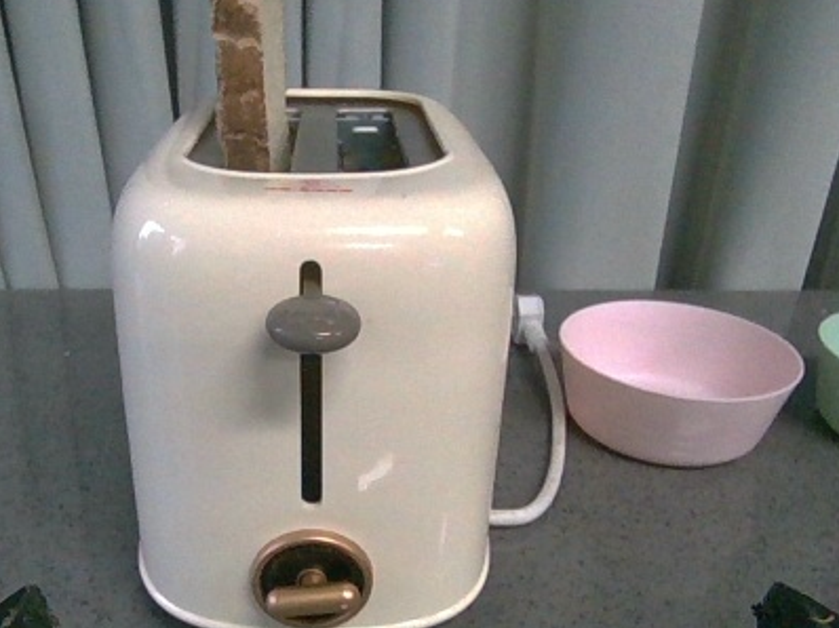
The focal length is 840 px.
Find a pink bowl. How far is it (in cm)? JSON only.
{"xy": [633, 388], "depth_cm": 39.1}
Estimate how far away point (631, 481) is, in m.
0.40
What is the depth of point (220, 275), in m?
0.23
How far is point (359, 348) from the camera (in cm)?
23.8
